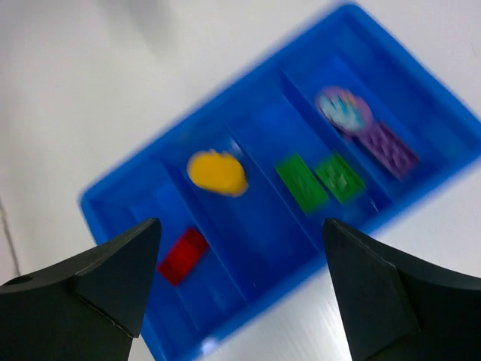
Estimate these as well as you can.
Work out how far the gripper fingertips are from the blue tray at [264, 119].
A. 16.4 centimeters B. 34.8 centimeters C. 23.9 centimeters D. 50.6 centimeters
Answer: C.
Tell me which way, left or right, the TCP should go for the green brick at [301, 182].
A. left B. right
Answer: B.
How much does the wrist need to advance for the fingertips to be even with the green brick at [301, 182]?
A. 27.4 centimeters B. 54.9 centimeters C. 13.6 centimeters D. 6.8 centimeters
Answer: C.
